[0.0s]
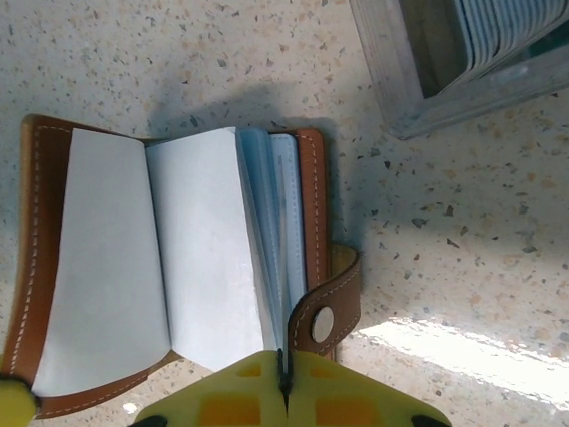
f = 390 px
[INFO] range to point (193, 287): 151 mm
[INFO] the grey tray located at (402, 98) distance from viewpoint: 122 mm
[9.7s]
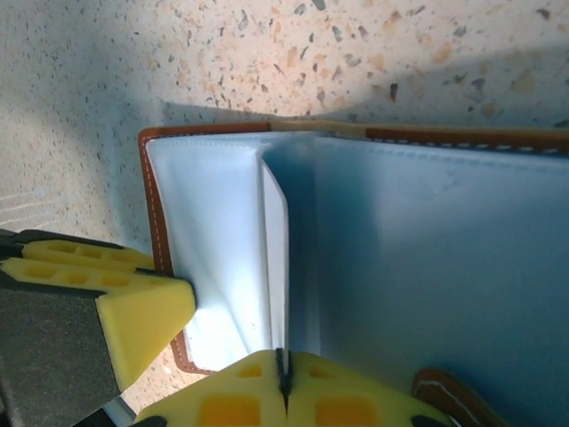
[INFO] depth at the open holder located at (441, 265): 82 mm
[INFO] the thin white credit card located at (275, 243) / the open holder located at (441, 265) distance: 47 mm
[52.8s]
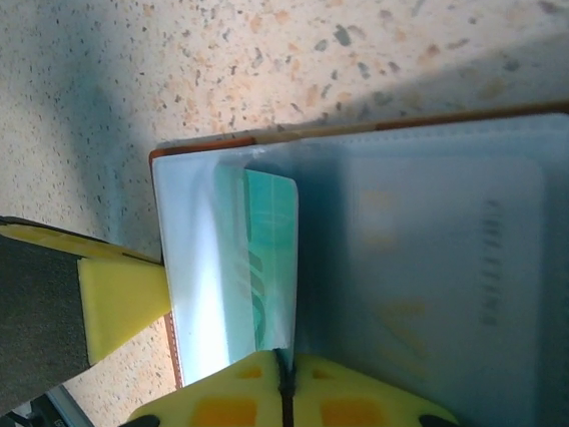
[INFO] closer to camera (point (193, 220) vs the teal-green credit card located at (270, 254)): The teal-green credit card located at (270, 254)
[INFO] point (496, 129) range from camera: 66 mm
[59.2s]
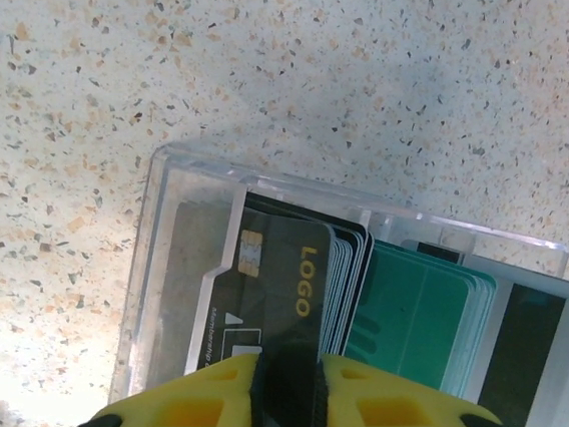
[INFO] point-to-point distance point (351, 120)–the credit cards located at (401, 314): 80 mm
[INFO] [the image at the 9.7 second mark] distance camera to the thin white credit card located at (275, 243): 113 mm
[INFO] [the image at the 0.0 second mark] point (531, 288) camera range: 115 mm
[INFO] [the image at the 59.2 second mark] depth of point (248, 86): 137 mm
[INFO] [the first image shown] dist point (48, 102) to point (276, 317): 174 mm
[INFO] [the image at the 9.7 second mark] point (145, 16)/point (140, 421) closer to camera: Point (140, 421)
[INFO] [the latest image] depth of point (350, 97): 152 mm
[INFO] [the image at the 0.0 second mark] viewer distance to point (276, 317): 134 mm
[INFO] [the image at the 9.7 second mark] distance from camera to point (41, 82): 238 mm
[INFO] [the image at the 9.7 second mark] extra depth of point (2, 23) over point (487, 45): 187 mm
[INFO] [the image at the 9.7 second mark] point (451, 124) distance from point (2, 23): 304 mm
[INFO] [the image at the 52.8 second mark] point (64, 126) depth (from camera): 209 mm
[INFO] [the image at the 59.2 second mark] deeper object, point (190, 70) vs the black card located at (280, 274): Point (190, 70)
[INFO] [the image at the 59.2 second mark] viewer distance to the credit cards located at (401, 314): 104 mm
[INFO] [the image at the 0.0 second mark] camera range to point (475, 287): 122 mm
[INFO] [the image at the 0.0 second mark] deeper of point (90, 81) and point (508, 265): Point (90, 81)
